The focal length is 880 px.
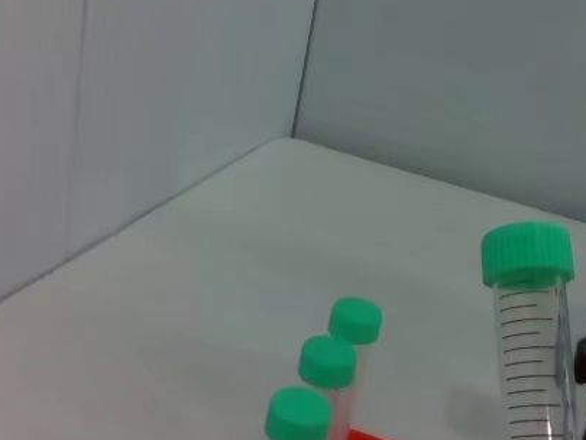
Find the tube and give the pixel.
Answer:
(536, 403)

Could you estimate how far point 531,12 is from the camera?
2.576 feet

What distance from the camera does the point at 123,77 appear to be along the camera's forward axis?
22.22 inches

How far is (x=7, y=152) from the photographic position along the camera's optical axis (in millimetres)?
481

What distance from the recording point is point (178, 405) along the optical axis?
46.3cm

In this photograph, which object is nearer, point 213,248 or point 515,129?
point 213,248

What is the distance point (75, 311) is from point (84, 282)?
34 millimetres

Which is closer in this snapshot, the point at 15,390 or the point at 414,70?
the point at 15,390

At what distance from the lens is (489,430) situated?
0.490 metres

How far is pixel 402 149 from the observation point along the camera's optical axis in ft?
2.856

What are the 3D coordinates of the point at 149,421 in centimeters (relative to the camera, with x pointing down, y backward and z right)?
(10.1, -44.8, -7.1)

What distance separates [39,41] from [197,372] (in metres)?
0.197

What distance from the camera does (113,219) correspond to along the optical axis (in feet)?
2.021

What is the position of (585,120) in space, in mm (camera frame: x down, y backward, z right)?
(-92, -801, 269)

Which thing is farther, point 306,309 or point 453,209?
point 453,209

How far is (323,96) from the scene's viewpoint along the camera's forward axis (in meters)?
0.881

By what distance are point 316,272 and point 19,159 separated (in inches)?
8.80

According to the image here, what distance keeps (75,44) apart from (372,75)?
0.406 m
